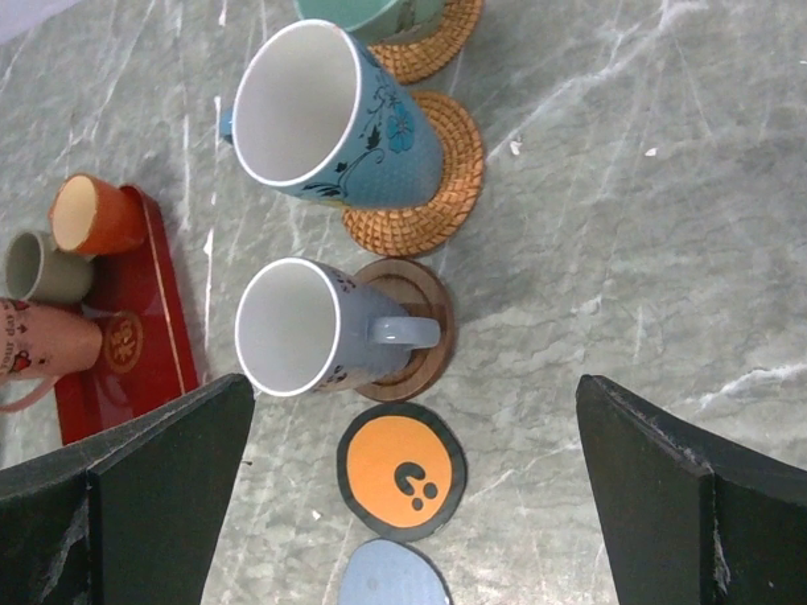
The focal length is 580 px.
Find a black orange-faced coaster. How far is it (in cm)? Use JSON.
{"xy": [399, 455], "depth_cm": 34.9}
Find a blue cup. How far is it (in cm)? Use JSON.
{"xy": [321, 124], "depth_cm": 31.7}
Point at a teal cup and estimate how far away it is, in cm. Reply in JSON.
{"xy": [381, 29], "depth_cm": 31.9}
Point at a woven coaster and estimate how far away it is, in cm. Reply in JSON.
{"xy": [407, 231], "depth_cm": 35.8}
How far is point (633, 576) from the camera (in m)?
0.108
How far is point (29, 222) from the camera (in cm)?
60.3
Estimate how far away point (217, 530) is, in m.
0.129
